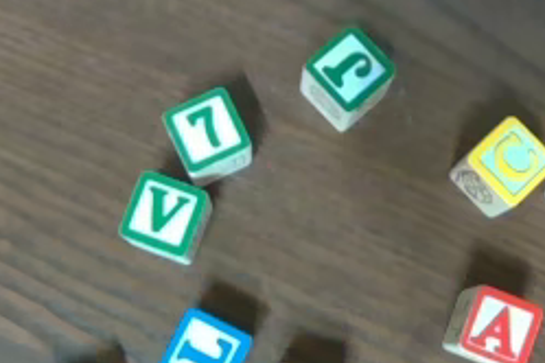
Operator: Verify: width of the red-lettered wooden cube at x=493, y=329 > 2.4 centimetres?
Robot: Yep.
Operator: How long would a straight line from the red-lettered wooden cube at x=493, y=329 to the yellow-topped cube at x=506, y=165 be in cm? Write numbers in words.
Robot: Seven centimetres.
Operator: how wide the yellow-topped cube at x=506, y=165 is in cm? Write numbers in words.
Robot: Four centimetres.
